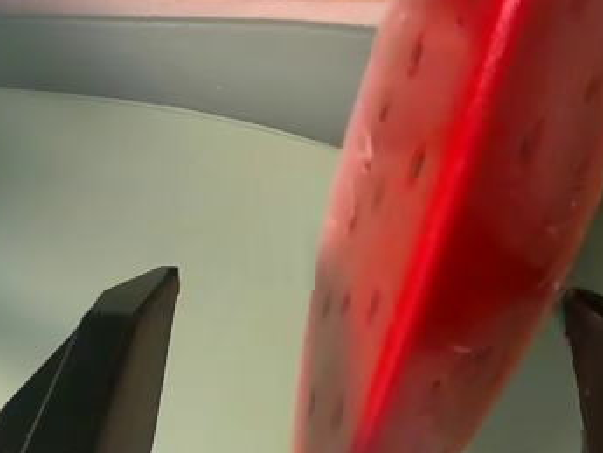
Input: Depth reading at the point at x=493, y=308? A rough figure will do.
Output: 10 cm
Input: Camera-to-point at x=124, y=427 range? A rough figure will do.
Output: 9 cm
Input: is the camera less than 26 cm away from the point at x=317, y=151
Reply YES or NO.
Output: YES
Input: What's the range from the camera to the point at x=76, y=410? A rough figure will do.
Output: 8 cm
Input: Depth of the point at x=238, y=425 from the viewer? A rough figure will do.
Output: 19 cm
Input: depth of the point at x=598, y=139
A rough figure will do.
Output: 10 cm
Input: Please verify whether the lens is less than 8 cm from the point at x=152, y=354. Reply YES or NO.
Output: NO
